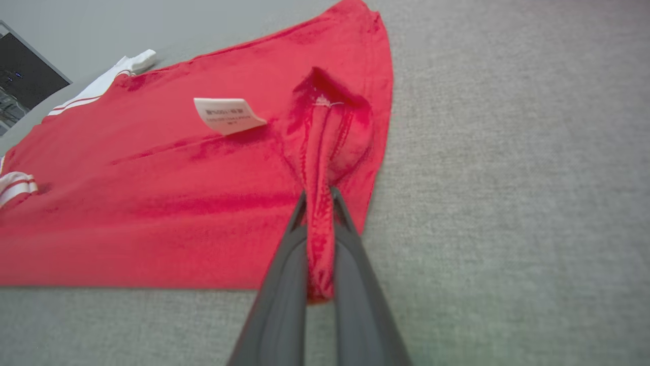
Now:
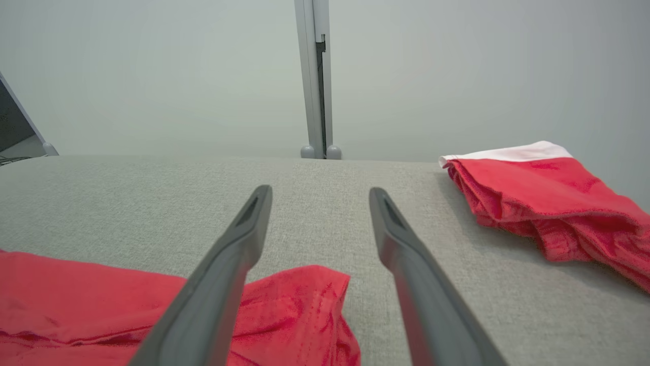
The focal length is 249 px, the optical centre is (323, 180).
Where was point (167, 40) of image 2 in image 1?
out of view
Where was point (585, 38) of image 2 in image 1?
out of view
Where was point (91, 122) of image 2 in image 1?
[105, 51]
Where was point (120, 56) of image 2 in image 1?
out of view
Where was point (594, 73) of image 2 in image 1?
out of view
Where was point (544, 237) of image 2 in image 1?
out of view
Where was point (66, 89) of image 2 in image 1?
[68, 20]
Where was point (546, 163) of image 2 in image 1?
out of view
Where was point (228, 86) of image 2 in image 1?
out of view
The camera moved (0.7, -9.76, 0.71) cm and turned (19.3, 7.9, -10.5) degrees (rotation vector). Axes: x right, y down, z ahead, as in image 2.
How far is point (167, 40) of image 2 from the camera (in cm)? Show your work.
Same point in image 1: out of view, so can't triangulate
Estimated depth ≈ 58.4 cm
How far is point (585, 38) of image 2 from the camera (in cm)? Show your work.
Same point in image 1: out of view, so can't triangulate
Estimated depth ≈ 44.0 cm
